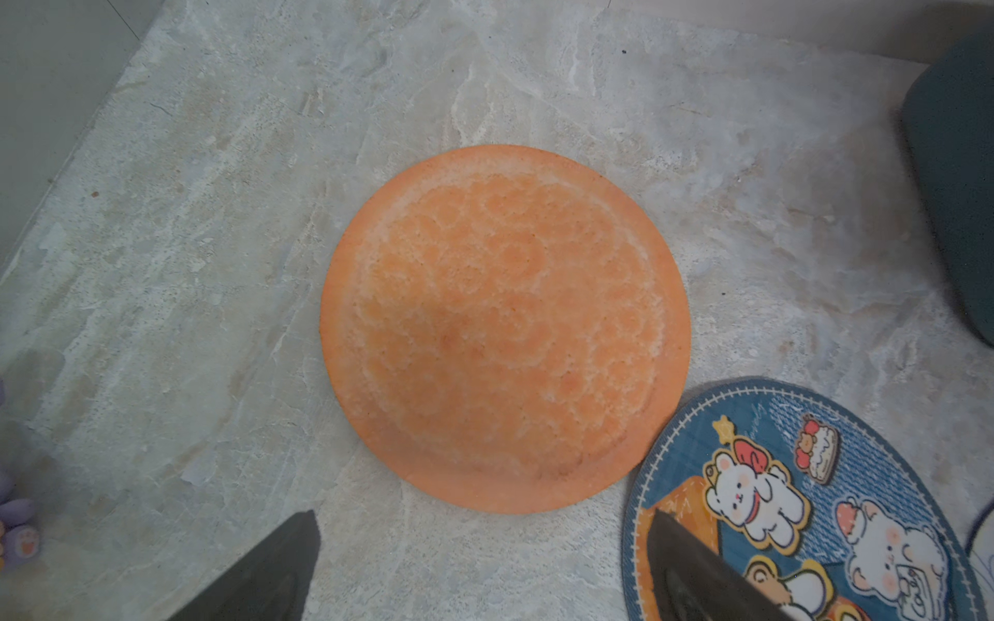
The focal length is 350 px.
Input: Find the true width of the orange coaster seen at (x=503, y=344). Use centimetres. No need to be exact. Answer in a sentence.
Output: The span of the orange coaster seen at (x=503, y=344) from edge to edge is 20 cm.
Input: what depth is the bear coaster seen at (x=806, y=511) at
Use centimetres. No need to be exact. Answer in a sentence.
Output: The range from the camera to the bear coaster seen at (x=806, y=511) is 18 cm.
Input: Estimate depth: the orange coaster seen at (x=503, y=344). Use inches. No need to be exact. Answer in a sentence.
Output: From where the picture was taken, the orange coaster seen at (x=503, y=344) is about 7 in away.
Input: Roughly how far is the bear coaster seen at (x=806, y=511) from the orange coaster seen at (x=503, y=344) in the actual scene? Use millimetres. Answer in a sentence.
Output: The estimated distance from the orange coaster seen at (x=503, y=344) to the bear coaster seen at (x=806, y=511) is 177 mm.
